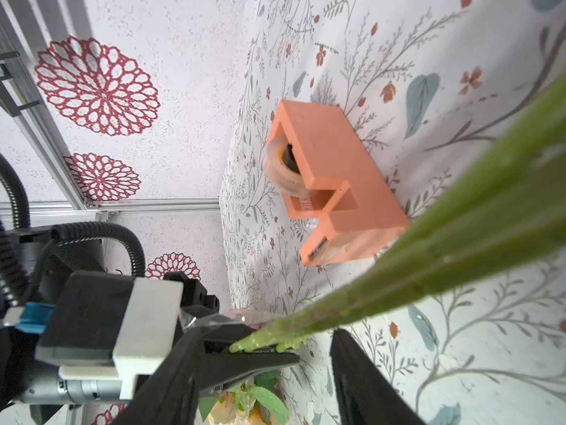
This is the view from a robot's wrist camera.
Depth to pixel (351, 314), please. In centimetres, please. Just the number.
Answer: 9.4
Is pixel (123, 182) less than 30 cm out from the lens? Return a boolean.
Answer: False
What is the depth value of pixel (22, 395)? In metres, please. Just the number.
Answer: 0.154
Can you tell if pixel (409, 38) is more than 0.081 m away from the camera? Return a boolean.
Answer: True
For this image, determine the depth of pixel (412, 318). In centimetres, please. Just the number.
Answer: 15.5
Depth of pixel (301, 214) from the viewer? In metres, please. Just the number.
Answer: 0.175
